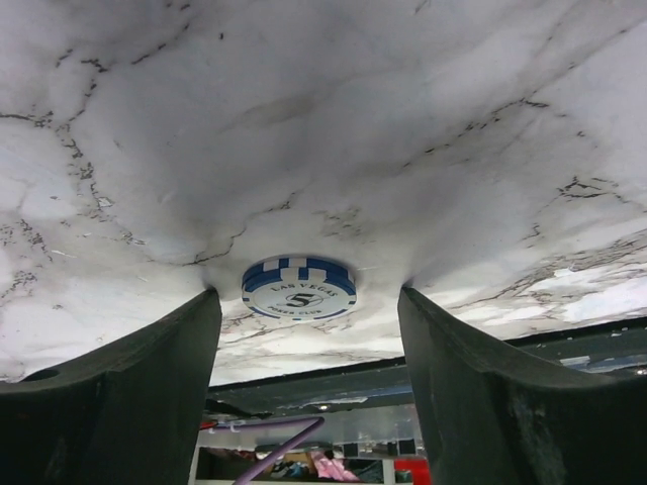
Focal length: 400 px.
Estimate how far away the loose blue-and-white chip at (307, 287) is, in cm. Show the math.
Real size: about 3.8 cm
Edges: (242, 287), (355, 287)
Size in the image = 355 - 242 = 113 px
Depth = focal length * real size / size in the image = 400 * 3.8 / 113 = 13.5 cm
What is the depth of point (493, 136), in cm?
8.2
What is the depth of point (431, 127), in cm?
8.0
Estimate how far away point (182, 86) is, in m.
0.070
